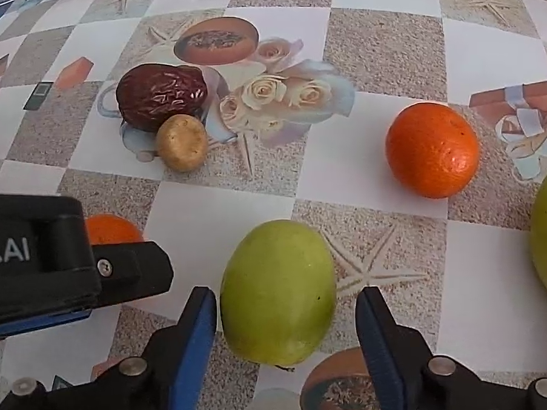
Question: To swap the places of the green fruit at pixel <278, 291> and the brown round fruit at pixel <182, 143>, which way in the image must the green fruit at pixel <278, 291> move, right or left?
a. left b. right
Answer: a. left

Question: Suppose the left side of the image were blacked out. Would the brown round fruit at pixel <182, 143> be hidden?
a. no b. yes
Answer: b. yes

